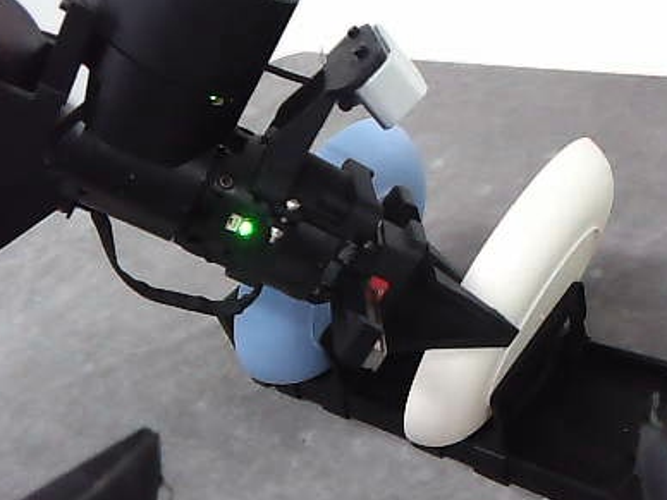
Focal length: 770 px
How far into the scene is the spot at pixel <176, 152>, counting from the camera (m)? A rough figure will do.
About 0.31m
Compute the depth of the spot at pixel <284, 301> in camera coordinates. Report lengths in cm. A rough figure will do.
About 46cm
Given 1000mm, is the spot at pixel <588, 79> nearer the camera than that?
Yes
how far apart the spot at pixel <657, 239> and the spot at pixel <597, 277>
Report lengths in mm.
About 60mm
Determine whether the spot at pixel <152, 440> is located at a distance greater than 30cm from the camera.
No
